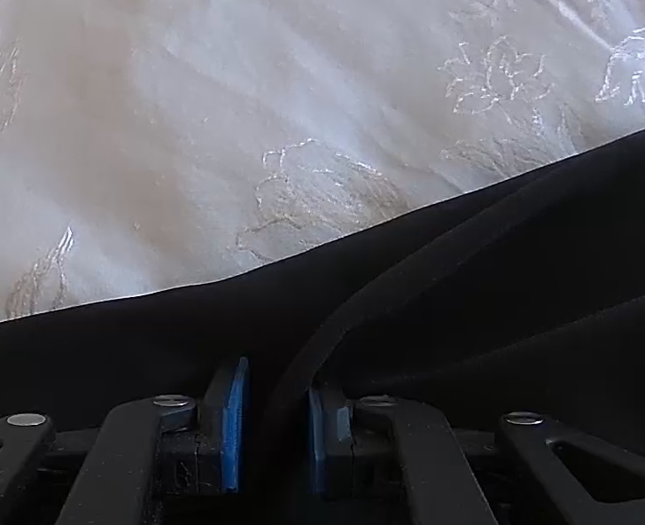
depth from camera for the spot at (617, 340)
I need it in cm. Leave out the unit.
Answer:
14.1
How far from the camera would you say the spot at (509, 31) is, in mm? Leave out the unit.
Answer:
197
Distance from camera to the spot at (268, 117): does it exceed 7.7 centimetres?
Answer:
yep
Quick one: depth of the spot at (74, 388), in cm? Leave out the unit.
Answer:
13.4
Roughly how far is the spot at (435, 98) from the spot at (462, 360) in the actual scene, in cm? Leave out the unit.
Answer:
8.0
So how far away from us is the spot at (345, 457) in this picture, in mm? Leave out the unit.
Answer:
102
